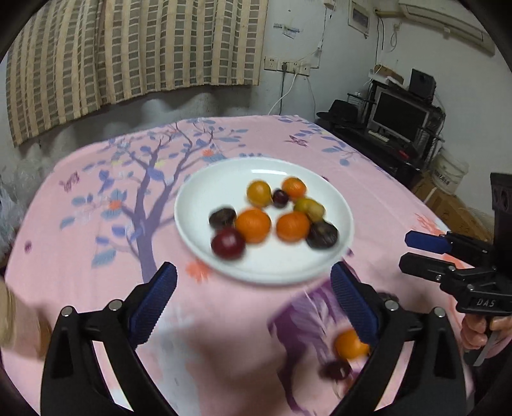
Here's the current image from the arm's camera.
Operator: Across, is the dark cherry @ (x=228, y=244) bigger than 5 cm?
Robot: No
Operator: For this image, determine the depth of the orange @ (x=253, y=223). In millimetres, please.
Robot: Around 230 mm.
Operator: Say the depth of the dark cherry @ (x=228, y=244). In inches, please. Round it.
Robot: It's roughly 8 in from the lens.
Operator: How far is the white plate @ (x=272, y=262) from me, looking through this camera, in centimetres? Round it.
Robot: Around 23 cm.
